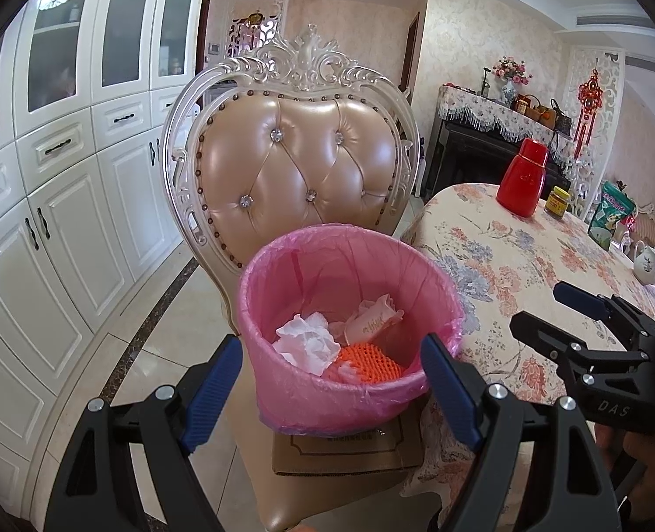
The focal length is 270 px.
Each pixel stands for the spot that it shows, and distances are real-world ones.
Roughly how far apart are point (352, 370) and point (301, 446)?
0.585 feet

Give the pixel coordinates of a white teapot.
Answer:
[647, 264]

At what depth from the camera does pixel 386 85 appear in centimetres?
48.4

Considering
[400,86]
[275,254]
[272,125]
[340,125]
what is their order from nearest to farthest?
1. [275,254]
2. [272,125]
3. [340,125]
4. [400,86]

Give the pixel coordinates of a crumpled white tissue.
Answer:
[308,341]

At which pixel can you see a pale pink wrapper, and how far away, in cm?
[375,318], 37.0 cm

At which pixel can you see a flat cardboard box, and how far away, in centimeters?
(345,454), 32.0 centimeters

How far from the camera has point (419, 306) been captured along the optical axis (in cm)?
33.8

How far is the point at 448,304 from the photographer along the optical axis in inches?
10.69

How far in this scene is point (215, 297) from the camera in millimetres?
1275

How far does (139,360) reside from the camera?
0.920 metres

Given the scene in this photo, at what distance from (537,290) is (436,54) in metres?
2.707

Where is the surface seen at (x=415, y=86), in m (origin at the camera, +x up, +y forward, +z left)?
(1.794, 2.152, -0.868)

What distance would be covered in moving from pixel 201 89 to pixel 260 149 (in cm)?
15.8

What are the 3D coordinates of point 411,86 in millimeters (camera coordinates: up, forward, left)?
(1858, 2246, -865)

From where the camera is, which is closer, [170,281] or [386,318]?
[386,318]

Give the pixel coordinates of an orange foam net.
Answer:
[367,363]

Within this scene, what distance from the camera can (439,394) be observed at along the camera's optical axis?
0.297 ft

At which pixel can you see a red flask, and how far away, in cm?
(524,179), 59.9 cm

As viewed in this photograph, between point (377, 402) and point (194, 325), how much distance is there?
3.787 feet

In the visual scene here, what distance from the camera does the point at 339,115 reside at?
0.466 meters

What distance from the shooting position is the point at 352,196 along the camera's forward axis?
535 mm

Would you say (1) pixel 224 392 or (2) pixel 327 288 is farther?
(2) pixel 327 288
